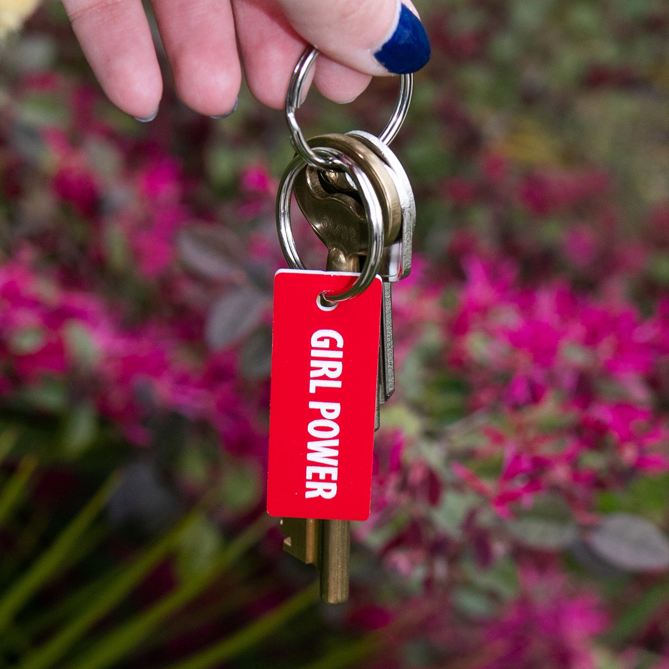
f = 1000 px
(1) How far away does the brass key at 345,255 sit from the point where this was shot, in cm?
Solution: 19.5
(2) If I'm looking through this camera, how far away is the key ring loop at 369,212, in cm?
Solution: 17.8
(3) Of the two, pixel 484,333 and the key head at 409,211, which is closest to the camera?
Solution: key head at 409,211
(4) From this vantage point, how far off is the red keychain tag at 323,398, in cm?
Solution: 19.2
